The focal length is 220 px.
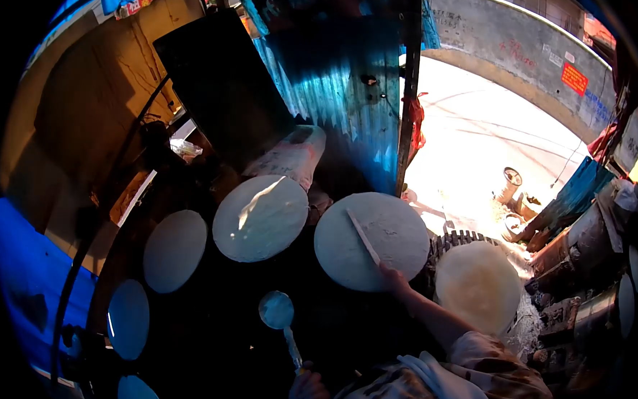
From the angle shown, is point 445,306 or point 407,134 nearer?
point 445,306

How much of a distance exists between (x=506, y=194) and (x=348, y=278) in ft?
7.306

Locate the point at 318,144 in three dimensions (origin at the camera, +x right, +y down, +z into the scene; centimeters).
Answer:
(-0.6, -31.6, 124.7)

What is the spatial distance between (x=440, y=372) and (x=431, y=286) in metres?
0.523

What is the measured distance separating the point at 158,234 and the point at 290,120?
3.251 feet

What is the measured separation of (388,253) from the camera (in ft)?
2.119

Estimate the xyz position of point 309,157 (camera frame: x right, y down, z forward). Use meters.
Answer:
(-0.051, -0.226, 1.185)

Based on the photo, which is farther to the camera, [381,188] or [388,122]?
[381,188]

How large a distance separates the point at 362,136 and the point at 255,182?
2.238 feet

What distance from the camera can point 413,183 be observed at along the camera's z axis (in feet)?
7.040

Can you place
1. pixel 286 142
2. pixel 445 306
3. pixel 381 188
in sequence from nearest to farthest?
pixel 445 306 < pixel 286 142 < pixel 381 188

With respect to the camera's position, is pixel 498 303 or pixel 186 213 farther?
pixel 186 213

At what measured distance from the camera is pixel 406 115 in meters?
1.022

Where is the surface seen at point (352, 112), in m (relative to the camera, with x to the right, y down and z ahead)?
(0.172, -0.468, 1.114)

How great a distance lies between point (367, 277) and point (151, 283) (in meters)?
0.849

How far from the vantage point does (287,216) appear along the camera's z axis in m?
0.741

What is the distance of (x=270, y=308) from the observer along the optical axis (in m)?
0.505

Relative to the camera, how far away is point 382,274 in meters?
0.582

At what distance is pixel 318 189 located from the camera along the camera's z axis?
162.3 cm

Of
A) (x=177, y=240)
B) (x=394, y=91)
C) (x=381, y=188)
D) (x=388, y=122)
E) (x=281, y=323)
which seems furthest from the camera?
(x=381, y=188)

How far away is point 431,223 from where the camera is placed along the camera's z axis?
5.131 feet

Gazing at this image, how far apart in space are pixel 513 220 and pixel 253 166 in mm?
2230

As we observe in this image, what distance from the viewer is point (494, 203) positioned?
1.866 m
